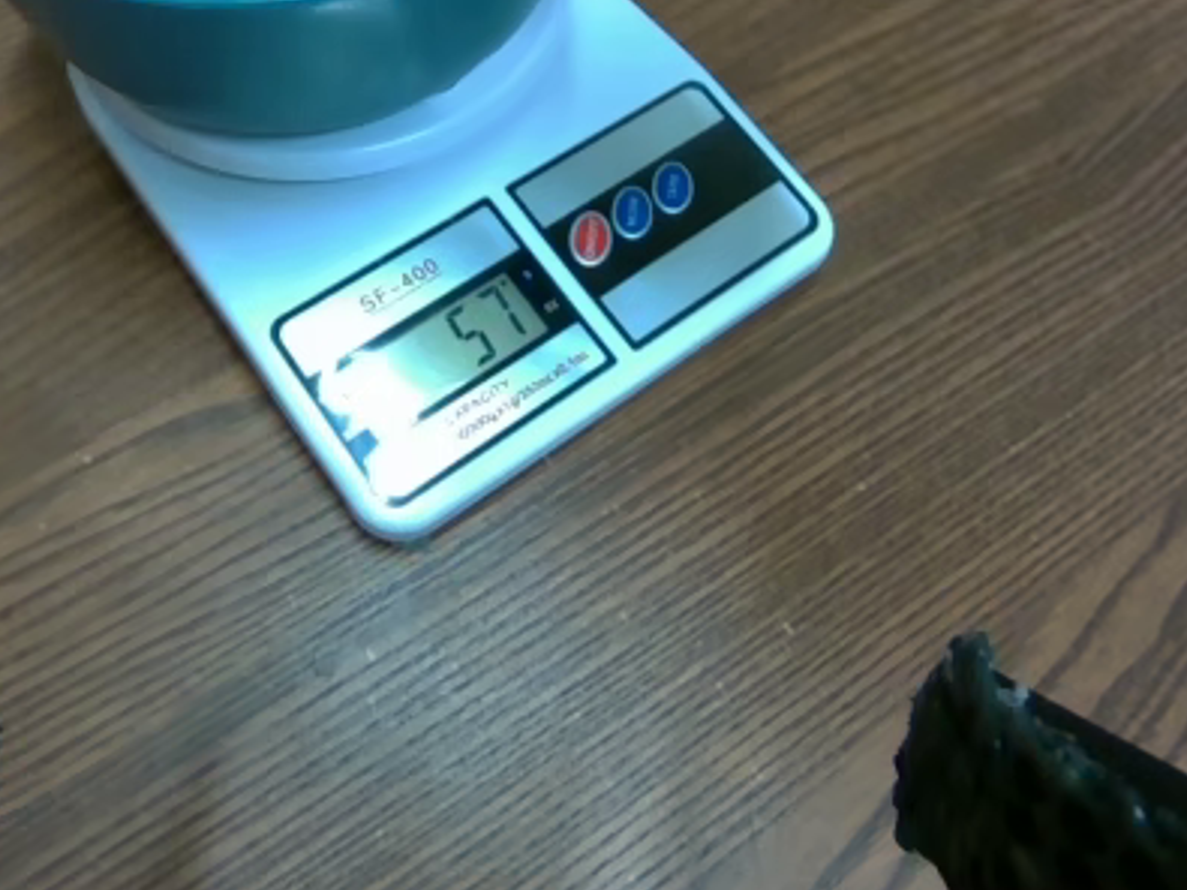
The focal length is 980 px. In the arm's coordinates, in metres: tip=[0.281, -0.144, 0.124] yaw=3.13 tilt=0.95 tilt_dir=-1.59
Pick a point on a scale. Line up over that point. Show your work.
Scale: pixel (470, 263)
Going straight down, the gripper lands at: (450, 804)
Gap right in the picture ≈ 0.003 m
Gap up in the picture ≈ 0.125 m
Picture right, in the arm's axes = (cos(yaw), sin(yaw)) = (cos(3.13), sin(3.13)) = (-1.000, 0.012)
Picture up, in the arm's axes = (-sin(yaw), cos(yaw)) = (-0.012, -1.000)
Move = gap right * picture right + gap up * picture up = 0.003 * (-1.000, 0.012) + 0.125 * (-0.012, -1.000) = (-0.005, -0.125) m
Target = tip + move = (0.281, -0.144) + (-0.005, -0.125) = (0.276, -0.269) m
Length of the move = sqrt((-0.005)^2 + (-0.125)^2) = 0.125 m
Lined up to begin with (within 0.02 m)? 0.125 >= 0.02, so no
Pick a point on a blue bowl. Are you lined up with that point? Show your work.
Blue bowl: pixel (241, 61)
Going straight down, the gripper lands at: (450, 804)
Gap right in the picture ≈ -0.043 m
Gap up in the picture ≈ 0.128 m
Picture right, in the arm's axes = (cos(yaw), sin(yaw)) = (cos(3.13), sin(3.13)) = (-1.000, 0.012)
Picture up, in the arm's axes = (-sin(yaw), cos(yaw)) = (-0.012, -1.000)
Move = gap right * picture right + gap up * picture up = -0.043 * (-1.000, 0.012) + 0.128 * (-0.012, -1.000) = (0.041, -0.129) m
Target = tip + move = (0.281, -0.144) + (0.041, -0.129) = (0.322, -0.273) m
Length of the move = sqrt(0.041^2 + (-0.129)^2) = 0.135 m
Lined up (within 0.02 m)? 0.135 >= 0.02, so no
